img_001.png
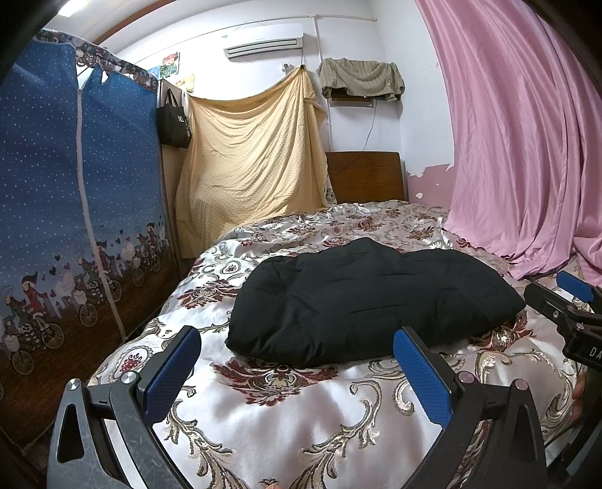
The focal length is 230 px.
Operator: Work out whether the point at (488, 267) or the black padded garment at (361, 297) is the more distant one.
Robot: the point at (488, 267)
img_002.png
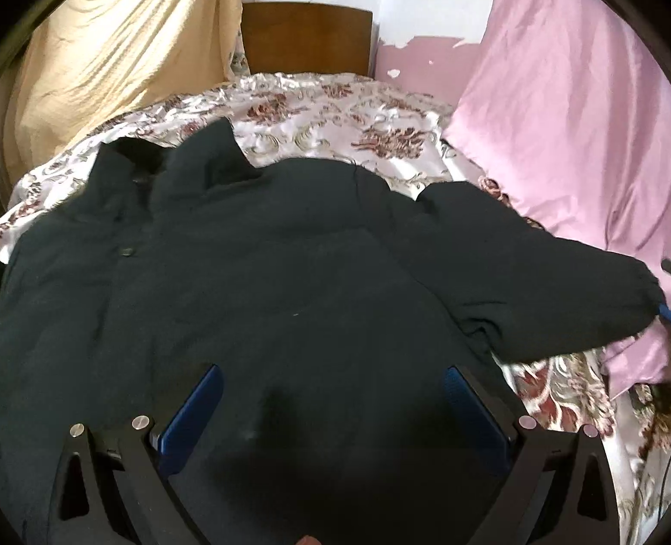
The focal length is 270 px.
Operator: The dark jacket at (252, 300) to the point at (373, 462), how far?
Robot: 12.4 centimetres
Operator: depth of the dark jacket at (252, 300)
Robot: 16.7 centimetres
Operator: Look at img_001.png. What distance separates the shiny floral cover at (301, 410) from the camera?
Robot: 16.9 centimetres
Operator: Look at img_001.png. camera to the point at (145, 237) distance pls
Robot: 100.3 centimetres
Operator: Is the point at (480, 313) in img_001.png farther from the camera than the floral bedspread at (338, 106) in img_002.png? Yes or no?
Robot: no
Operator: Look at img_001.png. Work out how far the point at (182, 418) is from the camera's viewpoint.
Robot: 14.9 centimetres
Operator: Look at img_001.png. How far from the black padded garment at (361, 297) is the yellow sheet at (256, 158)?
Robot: 158.9 centimetres
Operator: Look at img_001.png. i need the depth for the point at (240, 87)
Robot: 170.8 centimetres
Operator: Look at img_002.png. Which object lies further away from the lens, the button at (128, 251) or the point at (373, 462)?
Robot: the button at (128, 251)
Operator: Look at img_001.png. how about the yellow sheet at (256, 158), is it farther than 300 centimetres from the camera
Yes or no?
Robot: no
